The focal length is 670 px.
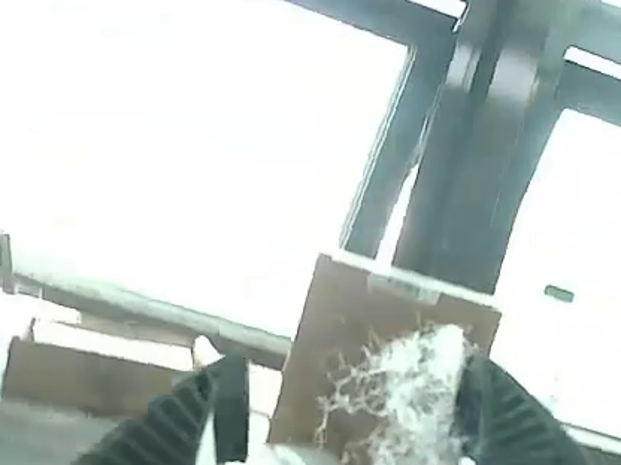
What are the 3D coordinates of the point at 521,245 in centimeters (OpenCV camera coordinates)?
(48.8, 3.0, 155.8)

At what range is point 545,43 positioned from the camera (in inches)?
48.03

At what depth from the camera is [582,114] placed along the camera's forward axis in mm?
1565

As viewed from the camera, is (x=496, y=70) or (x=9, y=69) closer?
(x=496, y=70)

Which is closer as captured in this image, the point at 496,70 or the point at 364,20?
the point at 496,70

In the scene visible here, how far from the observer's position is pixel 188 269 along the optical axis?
1510 mm

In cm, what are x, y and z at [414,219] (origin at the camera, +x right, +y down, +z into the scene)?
(19.1, -2.3, 124.0)

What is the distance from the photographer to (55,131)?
4.972 feet

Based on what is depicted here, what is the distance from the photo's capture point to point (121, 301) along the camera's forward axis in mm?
1345

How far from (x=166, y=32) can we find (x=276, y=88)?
280mm

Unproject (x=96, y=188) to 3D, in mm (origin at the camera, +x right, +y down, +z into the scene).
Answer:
(-480, -98, 1512)

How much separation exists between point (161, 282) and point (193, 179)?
24.3 cm

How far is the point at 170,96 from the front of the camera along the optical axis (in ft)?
5.026

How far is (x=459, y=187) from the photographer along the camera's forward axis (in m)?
1.219

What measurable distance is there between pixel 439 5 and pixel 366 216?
19.63 inches

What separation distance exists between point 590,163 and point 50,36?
4.130 feet

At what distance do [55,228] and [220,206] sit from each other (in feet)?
1.200

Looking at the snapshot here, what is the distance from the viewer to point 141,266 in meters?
1.504

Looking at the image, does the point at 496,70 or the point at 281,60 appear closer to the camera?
the point at 496,70

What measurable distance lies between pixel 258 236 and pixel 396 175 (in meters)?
0.336

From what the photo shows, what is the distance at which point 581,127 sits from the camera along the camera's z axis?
1558mm
